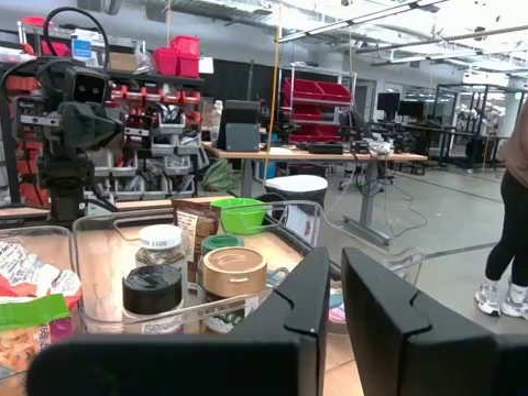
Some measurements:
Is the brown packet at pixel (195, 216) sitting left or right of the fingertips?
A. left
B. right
A
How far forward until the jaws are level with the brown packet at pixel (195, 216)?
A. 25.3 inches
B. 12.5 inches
B
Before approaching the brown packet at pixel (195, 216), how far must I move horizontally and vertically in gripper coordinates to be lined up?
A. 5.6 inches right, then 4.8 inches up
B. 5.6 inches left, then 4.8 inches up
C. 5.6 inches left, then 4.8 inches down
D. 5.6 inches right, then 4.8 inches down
C
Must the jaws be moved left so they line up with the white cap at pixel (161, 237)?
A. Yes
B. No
A
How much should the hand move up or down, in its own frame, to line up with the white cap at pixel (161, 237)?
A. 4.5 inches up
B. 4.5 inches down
B
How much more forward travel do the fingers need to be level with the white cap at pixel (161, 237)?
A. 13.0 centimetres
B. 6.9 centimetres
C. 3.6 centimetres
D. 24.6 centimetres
D
